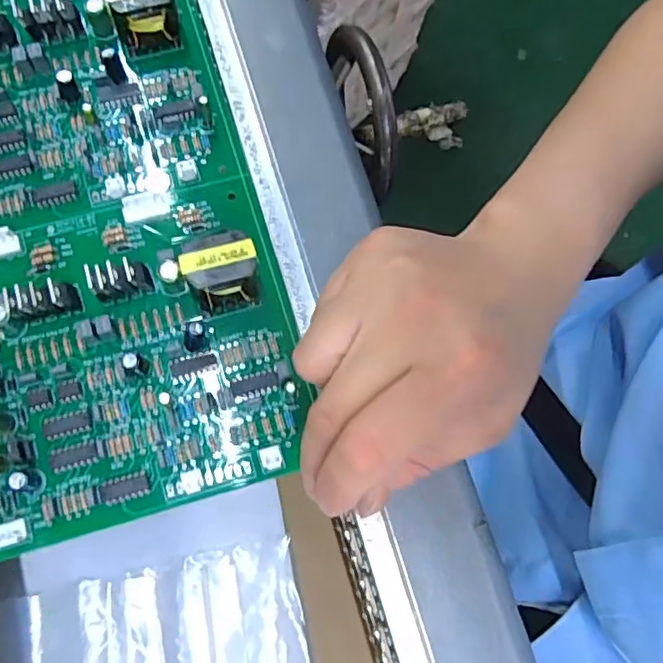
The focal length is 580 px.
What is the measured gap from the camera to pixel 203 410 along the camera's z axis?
0.757 feet

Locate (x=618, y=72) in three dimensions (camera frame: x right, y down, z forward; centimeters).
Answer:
(13.2, -11.9, 29.2)

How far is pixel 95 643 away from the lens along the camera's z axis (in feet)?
0.938

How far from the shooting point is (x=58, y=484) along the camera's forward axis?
0.706ft

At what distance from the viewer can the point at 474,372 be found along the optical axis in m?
0.178

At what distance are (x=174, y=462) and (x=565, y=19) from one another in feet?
4.815

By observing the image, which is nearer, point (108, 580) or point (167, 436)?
point (167, 436)

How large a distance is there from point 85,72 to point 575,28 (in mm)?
1372

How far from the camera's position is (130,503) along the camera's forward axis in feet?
0.710

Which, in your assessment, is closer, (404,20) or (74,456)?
(74,456)

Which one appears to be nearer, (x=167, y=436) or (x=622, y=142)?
(x=167, y=436)

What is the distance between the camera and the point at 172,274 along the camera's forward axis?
233 mm

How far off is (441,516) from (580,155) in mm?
160

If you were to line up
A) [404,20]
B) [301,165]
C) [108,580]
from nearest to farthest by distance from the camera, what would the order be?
[301,165]
[108,580]
[404,20]

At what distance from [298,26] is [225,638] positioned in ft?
0.993

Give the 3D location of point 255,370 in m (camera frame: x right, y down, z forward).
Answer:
(-0.032, 0.017, 0.237)

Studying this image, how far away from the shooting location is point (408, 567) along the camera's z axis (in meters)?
0.211

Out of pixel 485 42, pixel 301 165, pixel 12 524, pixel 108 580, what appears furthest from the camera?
pixel 485 42

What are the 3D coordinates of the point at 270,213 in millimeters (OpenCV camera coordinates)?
(-27, -50, 252)

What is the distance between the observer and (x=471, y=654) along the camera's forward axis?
20.3 cm

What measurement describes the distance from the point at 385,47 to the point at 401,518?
3.410 ft

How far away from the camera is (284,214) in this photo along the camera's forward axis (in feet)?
0.819

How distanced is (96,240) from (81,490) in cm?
10.6
